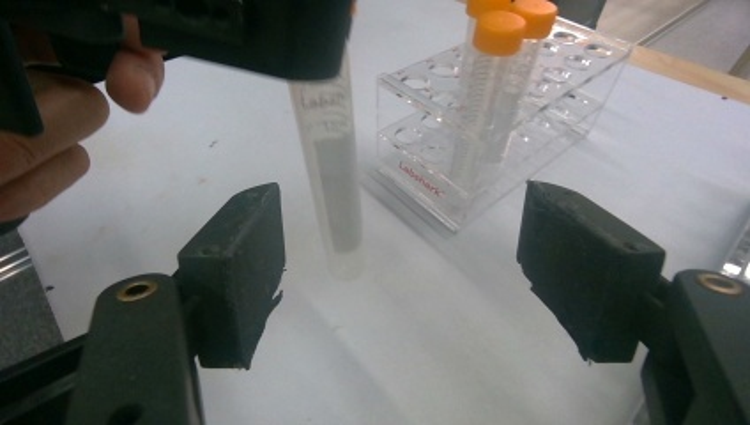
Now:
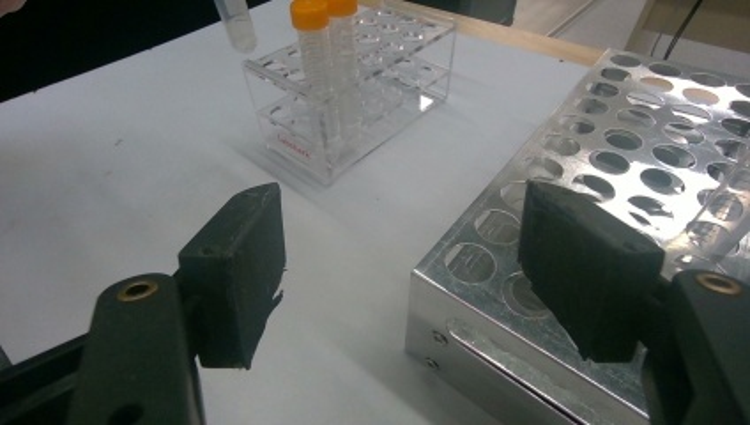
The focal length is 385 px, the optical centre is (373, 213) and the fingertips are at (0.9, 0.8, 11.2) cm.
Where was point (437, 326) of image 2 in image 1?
out of view
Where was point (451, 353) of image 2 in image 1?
out of view
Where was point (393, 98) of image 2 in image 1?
[543, 135]
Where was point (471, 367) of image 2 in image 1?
out of view
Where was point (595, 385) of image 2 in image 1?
out of view
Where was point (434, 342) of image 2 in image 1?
out of view
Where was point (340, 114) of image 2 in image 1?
[489, 153]
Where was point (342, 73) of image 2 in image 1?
[507, 107]
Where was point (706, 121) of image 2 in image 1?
out of view
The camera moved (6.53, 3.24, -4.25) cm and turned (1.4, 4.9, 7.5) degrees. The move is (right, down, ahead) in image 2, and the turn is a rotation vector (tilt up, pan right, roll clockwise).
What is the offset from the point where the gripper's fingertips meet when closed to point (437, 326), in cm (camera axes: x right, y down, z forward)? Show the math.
Match in image 1: out of view, so can't triangulate
Depth ~ 16.0 cm
Right of the camera = (x - centre x) * depth / focal length = (437 - 373) * 16.0 / 385 = 2.7 cm
Down from the camera = (y - centre y) * depth / focal length = (326 - 213) * 16.0 / 385 = 4.7 cm
Offset = (right, down, depth) - fingertips = (2.7, 4.7, 16.0) - (0.9, 0.8, 11.2) = (1.8, 3.9, 4.8) cm
Would closing now pinch that exact spot? no
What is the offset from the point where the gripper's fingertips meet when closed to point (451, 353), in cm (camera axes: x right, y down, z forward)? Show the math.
Match in image 1: out of view, so can't triangulate
Depth ~ 16.6 cm
Right of the camera = (x - centre x) * depth / focal length = (451 - 373) * 16.6 / 385 = 3.4 cm
Down from the camera = (y - centre y) * depth / focal length = (353 - 213) * 16.6 / 385 = 6.0 cm
Offset = (right, down, depth) - fingertips = (3.4, 6.0, 16.6) - (0.9, 0.8, 11.2) = (2.5, 5.2, 5.4) cm
Would closing now pinch that exact spot? no
